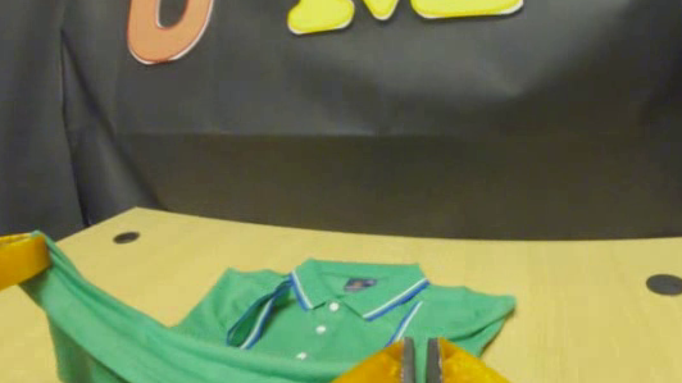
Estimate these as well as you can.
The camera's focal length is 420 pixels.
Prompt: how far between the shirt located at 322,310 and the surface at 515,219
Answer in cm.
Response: Straight line: 29.8 centimetres.

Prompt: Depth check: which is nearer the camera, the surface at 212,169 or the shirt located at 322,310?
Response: The shirt located at 322,310 is closer.

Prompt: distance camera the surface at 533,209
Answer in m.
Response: 0.509 metres from the camera.

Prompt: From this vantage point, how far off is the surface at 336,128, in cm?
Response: About 57.8 centimetres from the camera.

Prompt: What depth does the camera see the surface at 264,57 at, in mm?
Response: The surface at 264,57 sits about 610 millimetres away.

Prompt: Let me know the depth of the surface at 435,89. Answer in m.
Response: Approximately 0.496 metres.

